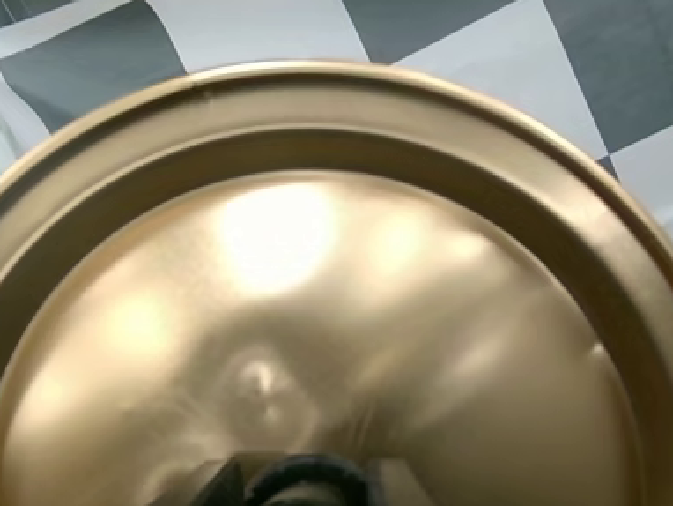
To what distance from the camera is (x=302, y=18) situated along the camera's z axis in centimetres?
65.7

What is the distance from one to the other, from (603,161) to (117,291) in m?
0.547

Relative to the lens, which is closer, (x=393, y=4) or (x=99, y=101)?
(x=393, y=4)

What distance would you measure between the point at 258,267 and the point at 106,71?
0.620 m

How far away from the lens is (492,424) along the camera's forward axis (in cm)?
14.0

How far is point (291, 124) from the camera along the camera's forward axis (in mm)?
152

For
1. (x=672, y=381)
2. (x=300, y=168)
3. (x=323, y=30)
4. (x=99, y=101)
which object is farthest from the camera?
(x=99, y=101)

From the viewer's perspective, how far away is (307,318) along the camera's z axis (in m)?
0.147

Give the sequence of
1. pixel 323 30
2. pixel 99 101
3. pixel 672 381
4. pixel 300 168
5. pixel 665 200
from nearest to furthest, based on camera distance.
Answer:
pixel 672 381
pixel 300 168
pixel 665 200
pixel 323 30
pixel 99 101

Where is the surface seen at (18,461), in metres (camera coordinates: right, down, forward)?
(-0.068, 0.045, 0.147)

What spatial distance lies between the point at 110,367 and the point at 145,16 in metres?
0.614

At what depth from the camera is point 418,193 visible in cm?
15.4

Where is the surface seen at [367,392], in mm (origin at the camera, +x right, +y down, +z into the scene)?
(7, 29, 143)

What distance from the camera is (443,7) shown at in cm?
62.6

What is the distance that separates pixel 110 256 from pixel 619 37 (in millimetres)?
558

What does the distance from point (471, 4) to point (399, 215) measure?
1.721ft

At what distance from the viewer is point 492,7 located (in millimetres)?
615

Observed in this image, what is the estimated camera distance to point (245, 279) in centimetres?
14.9

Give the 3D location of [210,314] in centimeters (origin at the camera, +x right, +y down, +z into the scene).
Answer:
(-2.7, 1.3, 14.8)

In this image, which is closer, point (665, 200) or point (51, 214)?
point (51, 214)

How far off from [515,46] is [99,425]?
0.557 metres

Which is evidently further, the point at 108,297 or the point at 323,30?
the point at 323,30

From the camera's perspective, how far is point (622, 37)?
1.936ft
